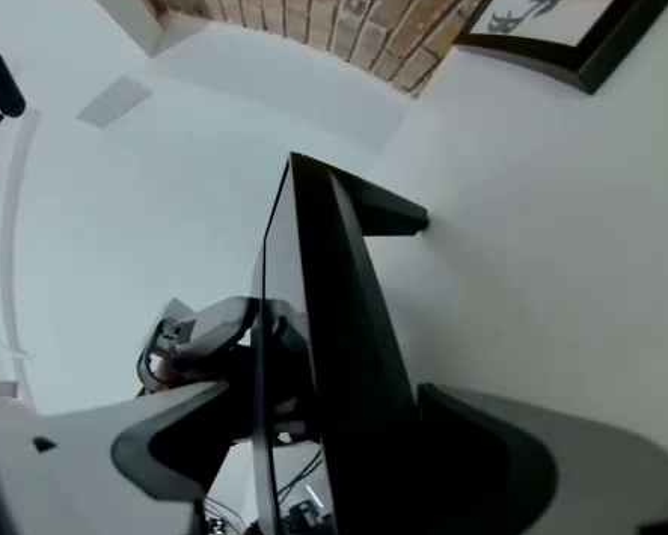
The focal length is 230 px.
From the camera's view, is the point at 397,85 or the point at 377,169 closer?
the point at 377,169

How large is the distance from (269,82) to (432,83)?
452mm

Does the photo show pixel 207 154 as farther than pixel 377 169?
Yes

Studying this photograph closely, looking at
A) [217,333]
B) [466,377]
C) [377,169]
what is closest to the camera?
[466,377]

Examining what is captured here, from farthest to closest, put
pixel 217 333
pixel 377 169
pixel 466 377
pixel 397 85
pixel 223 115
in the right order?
pixel 223 115 → pixel 397 85 → pixel 377 169 → pixel 217 333 → pixel 466 377

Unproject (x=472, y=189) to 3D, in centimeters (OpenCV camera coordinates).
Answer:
(9.4, -5.3, 13.9)

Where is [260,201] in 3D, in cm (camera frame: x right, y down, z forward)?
(-23.2, -21.2, 68.1)

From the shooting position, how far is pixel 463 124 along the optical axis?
0.530 feet

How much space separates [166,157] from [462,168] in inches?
32.94

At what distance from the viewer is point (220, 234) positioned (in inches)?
26.96

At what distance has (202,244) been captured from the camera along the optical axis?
682 mm

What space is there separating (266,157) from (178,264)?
18.28 inches

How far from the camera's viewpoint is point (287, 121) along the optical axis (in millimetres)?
545

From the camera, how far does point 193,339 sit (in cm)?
14.3

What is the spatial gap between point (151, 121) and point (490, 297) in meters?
0.975

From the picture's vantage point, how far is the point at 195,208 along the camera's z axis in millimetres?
654

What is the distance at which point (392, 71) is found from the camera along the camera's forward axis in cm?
45.9

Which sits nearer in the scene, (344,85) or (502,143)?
(502,143)

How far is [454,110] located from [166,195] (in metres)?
0.808

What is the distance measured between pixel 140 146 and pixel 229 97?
1.292 ft

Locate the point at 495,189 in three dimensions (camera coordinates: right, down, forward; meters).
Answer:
(0.098, -0.048, 0.119)

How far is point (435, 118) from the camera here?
21.0 centimetres

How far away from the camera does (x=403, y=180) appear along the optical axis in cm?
24.4
